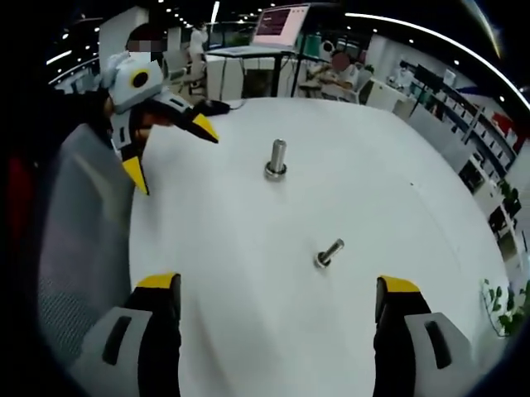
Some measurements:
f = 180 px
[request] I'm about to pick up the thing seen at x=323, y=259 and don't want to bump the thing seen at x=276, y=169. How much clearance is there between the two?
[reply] around 5.1 inches
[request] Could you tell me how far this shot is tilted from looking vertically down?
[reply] around 39°
